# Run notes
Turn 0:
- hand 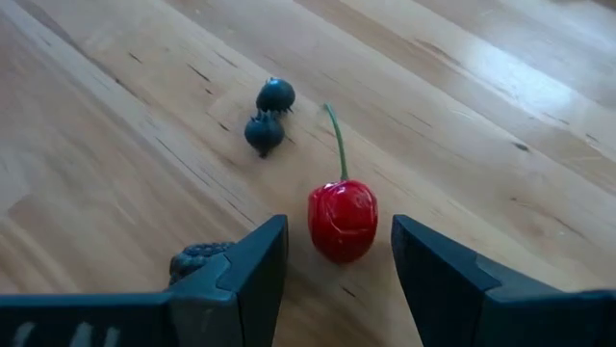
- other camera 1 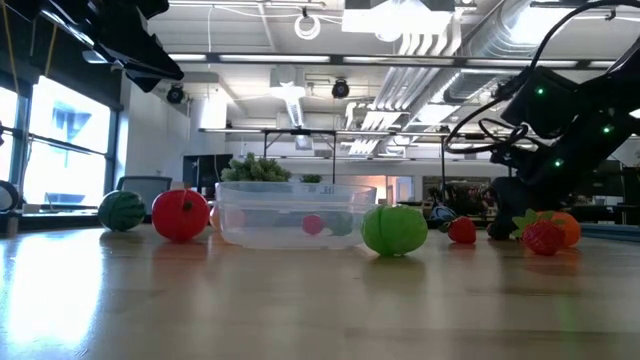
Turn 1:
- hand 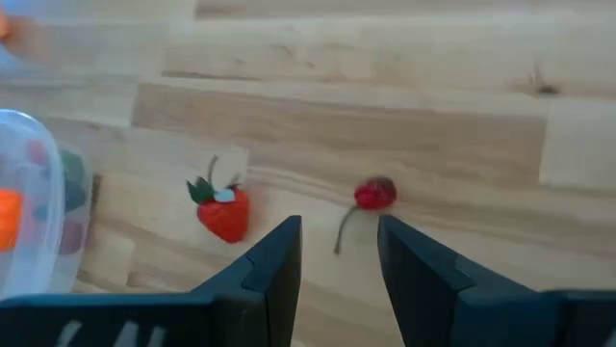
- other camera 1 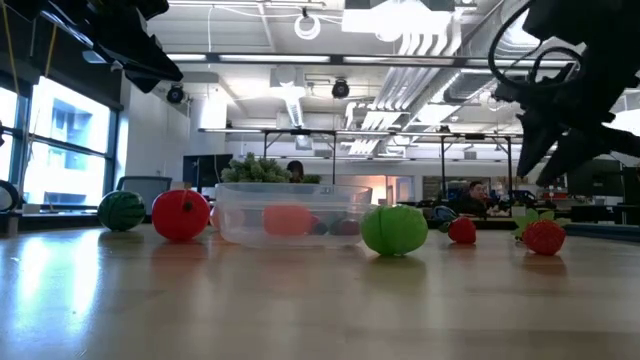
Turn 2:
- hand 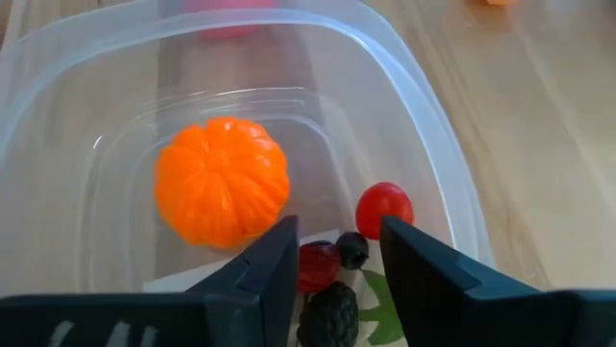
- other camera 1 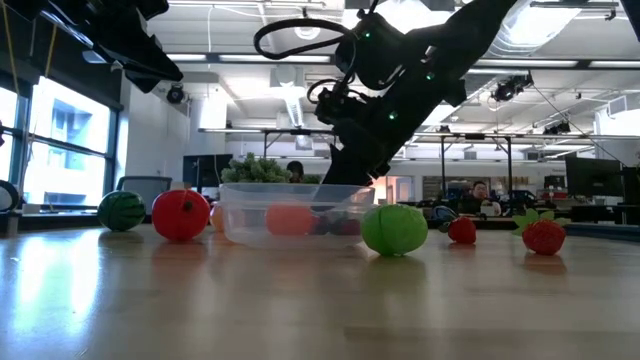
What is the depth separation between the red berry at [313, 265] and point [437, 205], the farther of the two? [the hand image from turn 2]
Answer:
1 inch
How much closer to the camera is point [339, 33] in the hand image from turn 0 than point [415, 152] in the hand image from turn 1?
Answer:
1 inch
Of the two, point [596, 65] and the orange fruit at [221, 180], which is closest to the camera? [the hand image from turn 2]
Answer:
the orange fruit at [221, 180]
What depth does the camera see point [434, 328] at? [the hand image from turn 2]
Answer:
3 inches
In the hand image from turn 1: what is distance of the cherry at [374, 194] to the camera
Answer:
7 inches
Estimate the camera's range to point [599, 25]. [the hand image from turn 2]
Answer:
8 inches
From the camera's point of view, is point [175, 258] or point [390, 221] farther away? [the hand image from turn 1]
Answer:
point [175, 258]
